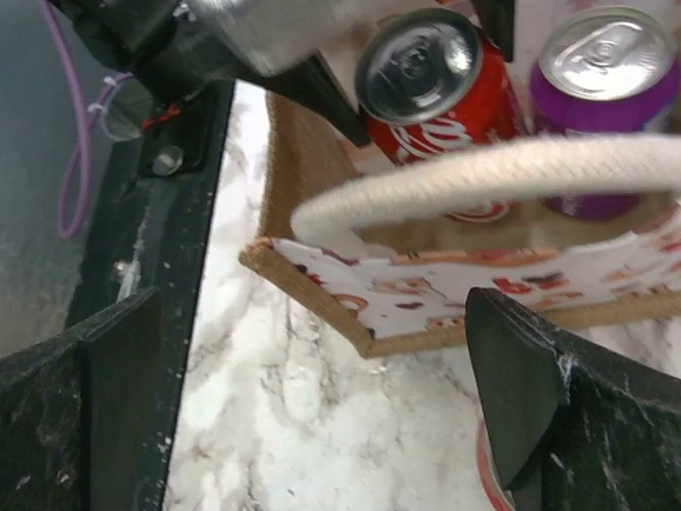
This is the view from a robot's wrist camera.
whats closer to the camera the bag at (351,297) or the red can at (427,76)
red can
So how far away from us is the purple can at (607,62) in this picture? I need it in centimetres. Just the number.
23.6
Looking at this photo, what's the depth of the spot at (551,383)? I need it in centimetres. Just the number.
9.3
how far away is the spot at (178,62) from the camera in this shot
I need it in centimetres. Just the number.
46.3
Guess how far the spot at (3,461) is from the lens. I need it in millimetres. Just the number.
76
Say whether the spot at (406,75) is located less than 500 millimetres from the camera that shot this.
yes
